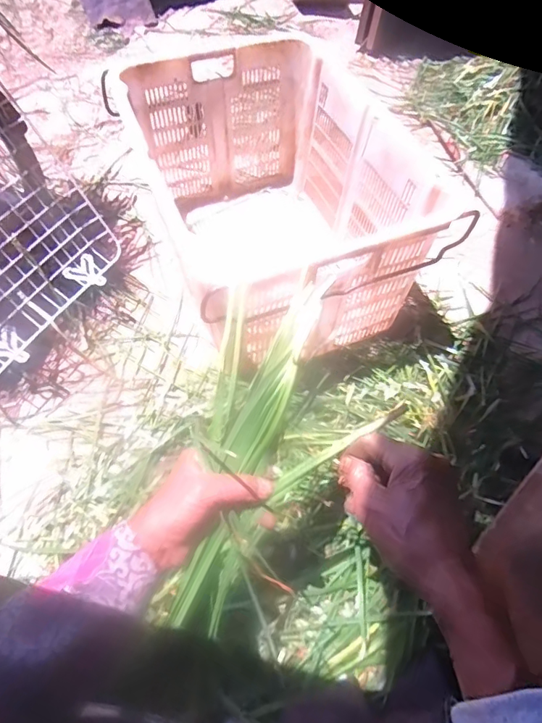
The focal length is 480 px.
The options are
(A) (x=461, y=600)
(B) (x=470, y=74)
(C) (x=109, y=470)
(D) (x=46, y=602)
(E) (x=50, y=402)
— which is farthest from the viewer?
(B) (x=470, y=74)

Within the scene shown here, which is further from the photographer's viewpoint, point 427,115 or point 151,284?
point 427,115

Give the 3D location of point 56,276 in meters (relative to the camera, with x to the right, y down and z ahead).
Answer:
(-0.440, -0.174, 0.972)

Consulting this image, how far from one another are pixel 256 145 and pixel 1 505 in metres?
1.074

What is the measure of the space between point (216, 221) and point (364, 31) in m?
1.170

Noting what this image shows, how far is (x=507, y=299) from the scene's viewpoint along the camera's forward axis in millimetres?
1192

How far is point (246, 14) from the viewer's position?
6.744 ft

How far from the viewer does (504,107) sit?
1529 mm

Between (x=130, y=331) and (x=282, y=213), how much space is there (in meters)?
0.544

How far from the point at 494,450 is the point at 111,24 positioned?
7.164 ft

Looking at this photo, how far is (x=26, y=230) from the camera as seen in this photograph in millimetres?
920

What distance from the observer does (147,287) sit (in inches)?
46.36

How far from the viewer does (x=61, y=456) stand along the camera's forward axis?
916 mm

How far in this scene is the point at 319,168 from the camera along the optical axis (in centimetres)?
129.6

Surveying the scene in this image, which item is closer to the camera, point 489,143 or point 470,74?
point 489,143

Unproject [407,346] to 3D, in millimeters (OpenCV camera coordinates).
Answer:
(306, -33, 1064)

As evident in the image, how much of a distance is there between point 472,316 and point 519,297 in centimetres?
16.7

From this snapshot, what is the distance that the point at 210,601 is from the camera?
0.407 meters

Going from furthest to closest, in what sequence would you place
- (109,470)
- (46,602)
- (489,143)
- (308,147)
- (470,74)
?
(470,74) > (489,143) > (308,147) > (109,470) > (46,602)

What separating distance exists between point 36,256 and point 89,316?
196 mm

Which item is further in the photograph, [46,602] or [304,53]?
[304,53]

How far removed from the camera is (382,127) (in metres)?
0.954

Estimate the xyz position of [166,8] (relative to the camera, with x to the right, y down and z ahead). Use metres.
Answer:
(-0.450, -1.518, 2.042)
